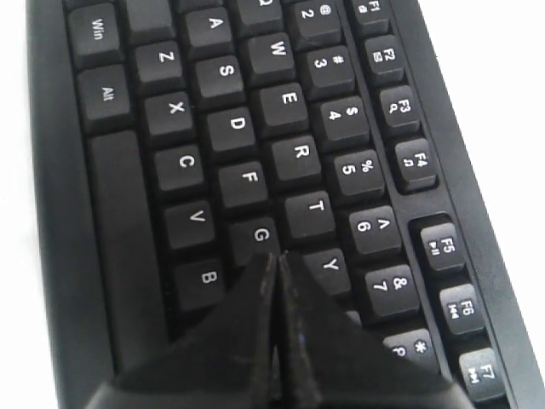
State the lateral offset of the keyboard near (210, 134) with respect to the gripper tips. -> 0.02 m left
Along the approach direction, how far must the gripper still advance to reach the keyboard near (210, 134)? -> 0.03 m
